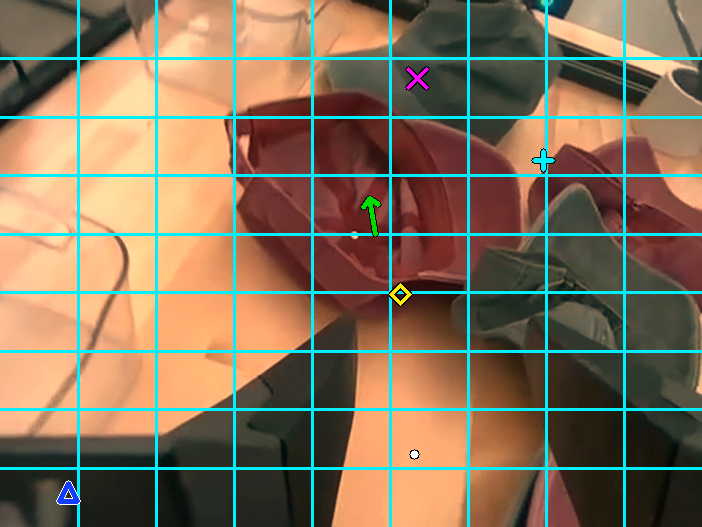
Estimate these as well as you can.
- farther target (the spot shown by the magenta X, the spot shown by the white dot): The spot shown by the magenta X
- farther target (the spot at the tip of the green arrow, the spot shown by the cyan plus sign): The spot shown by the cyan plus sign
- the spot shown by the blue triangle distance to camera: 3.8 centimeters
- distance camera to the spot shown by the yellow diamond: 38.6 centimeters
